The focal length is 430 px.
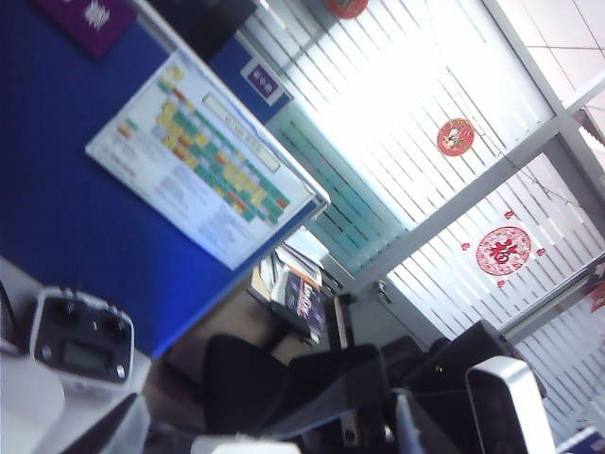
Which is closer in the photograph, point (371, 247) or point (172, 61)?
point (172, 61)

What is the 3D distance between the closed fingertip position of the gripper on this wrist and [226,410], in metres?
1.382

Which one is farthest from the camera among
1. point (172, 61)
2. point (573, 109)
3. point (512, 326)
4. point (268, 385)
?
point (512, 326)

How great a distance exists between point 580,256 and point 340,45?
5.163 ft

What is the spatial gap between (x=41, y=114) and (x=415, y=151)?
157.8 cm

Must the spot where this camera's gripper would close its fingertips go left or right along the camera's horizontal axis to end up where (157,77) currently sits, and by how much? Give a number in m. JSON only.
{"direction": "left", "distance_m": 0.207}

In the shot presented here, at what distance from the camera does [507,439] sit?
0.186m

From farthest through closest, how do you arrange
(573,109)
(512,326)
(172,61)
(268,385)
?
1. (512,326)
2. (573,109)
3. (268,385)
4. (172,61)

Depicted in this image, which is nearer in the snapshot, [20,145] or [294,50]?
[20,145]

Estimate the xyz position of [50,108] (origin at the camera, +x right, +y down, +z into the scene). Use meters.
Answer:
(-0.369, -0.170, 0.612)

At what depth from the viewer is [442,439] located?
7.9 centimetres

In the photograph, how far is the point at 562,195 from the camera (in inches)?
81.00

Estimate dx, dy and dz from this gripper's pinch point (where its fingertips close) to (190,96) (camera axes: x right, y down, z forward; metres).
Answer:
(-0.165, -0.228, 0.529)

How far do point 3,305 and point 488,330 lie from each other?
67.9 centimetres

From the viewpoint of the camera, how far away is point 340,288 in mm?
2163

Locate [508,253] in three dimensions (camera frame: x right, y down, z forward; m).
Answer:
(0.990, 0.130, 2.164)

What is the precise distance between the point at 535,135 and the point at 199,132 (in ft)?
5.741

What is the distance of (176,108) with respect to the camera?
627 mm

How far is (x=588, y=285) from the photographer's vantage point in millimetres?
2192

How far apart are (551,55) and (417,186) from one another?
6.085ft

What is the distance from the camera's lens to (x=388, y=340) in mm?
2314

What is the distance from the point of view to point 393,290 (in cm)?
220.6

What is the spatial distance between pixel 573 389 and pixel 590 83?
5.407ft

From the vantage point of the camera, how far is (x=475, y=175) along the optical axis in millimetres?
1987

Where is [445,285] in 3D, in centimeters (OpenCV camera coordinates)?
(69.5, 29.4, 221.5)

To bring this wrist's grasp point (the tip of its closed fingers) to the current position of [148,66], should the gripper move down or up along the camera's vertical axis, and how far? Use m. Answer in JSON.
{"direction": "up", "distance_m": 0.263}
